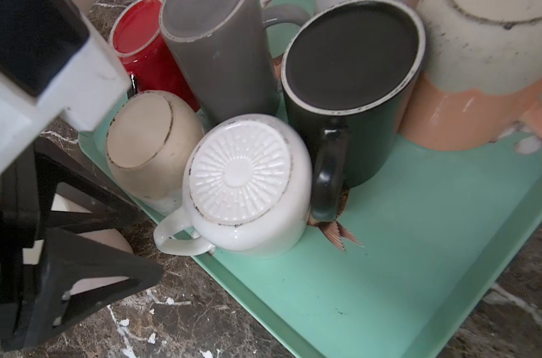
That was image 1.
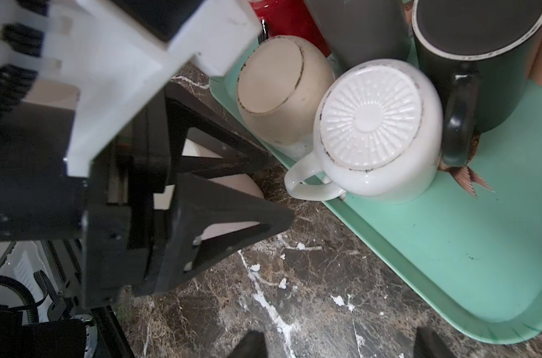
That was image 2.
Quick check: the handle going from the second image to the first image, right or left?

left

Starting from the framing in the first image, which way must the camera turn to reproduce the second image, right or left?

left

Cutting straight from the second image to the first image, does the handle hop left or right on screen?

left

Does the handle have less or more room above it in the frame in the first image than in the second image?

more

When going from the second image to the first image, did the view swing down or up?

up

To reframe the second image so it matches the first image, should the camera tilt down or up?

up

